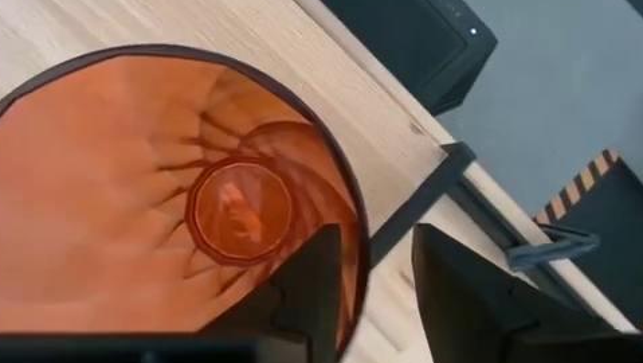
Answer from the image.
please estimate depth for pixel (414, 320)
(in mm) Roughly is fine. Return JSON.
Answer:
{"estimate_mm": 410}
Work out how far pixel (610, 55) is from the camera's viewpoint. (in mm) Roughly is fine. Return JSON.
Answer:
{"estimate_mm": 1394}
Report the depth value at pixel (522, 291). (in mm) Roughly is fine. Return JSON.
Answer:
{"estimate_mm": 71}
